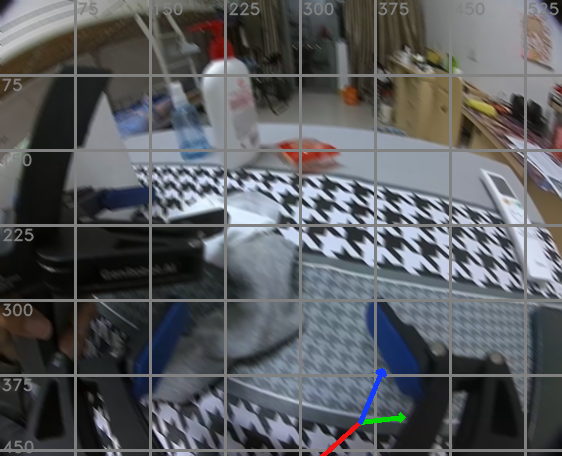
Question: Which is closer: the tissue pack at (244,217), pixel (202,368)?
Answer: pixel (202,368)

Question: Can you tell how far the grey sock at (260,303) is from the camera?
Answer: 5.4 inches

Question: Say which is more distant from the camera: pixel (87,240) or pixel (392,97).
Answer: pixel (392,97)

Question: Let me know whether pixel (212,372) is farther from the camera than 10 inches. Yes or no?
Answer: no

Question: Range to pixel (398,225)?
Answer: 8.3 inches

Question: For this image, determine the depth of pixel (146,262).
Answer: 3.7 inches

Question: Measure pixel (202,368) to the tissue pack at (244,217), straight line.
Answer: 5.6 inches

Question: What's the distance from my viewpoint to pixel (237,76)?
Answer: 9.3 inches

